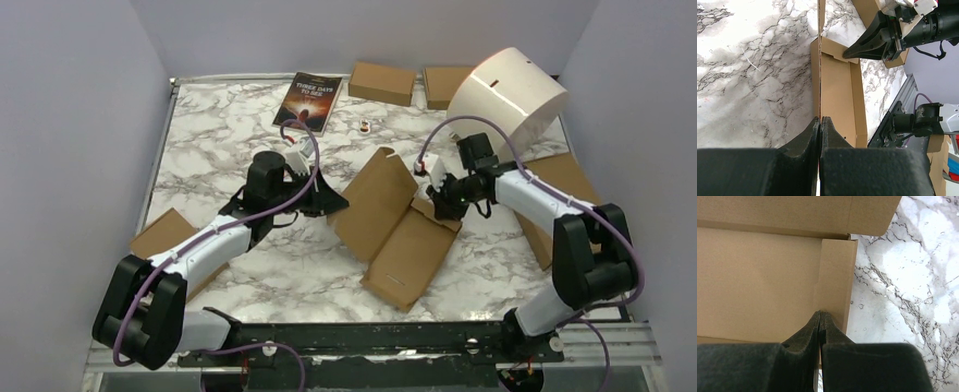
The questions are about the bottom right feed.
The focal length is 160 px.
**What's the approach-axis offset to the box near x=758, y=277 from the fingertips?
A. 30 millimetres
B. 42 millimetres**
B.

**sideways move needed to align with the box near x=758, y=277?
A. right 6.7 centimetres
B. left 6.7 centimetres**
B.

